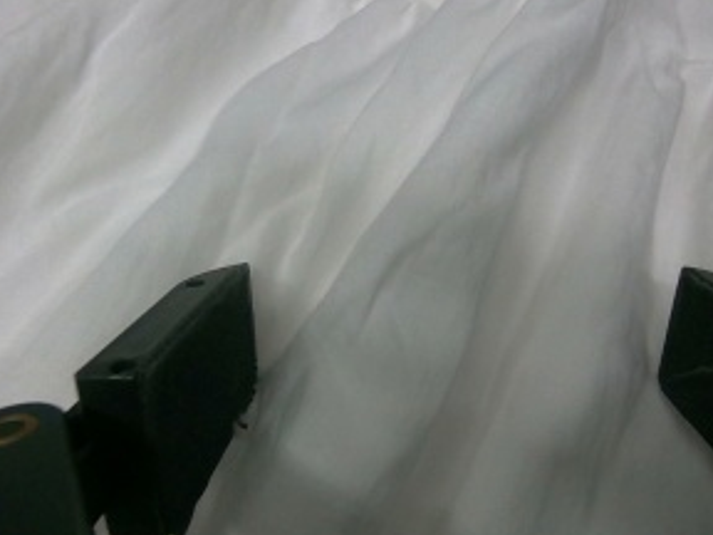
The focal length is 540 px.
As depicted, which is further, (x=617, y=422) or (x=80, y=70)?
(x=80, y=70)

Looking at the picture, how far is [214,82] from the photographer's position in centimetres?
16.9

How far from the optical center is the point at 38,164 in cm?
15.6

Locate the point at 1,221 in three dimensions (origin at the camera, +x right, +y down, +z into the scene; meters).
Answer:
(-0.090, -0.012, 0.145)

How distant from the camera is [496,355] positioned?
4.29 inches

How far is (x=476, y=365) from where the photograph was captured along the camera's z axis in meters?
0.108

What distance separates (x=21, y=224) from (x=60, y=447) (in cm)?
10.2

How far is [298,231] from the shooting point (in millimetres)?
132

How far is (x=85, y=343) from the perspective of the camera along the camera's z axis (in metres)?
0.116

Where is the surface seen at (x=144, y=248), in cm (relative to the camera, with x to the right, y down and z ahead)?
(-4.8, -0.4, 12.7)

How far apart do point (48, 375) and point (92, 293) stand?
2.0 cm

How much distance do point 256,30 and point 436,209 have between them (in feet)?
0.314

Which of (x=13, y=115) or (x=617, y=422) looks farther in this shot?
(x=13, y=115)

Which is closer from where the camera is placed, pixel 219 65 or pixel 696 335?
pixel 696 335

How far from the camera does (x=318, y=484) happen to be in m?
0.094

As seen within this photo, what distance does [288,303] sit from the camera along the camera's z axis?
0.122m

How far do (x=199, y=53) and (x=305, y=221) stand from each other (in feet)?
0.253
